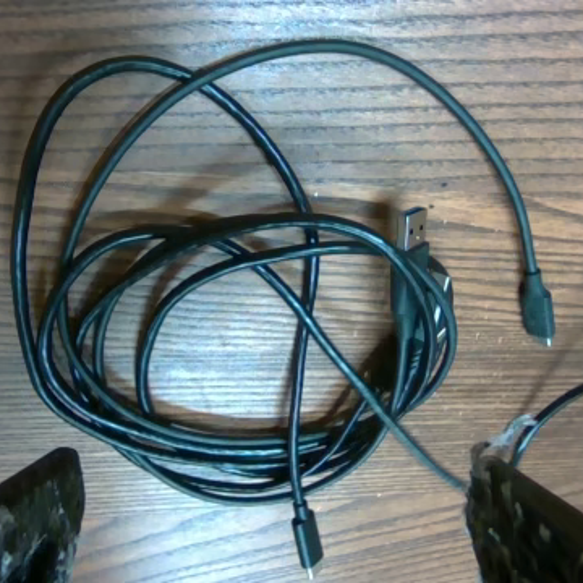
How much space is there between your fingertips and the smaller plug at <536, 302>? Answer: Roughly 17.4 centimetres
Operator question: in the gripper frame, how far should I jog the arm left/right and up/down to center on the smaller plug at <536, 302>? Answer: Right: 11.0 centimetres; down: 3.1 centimetres
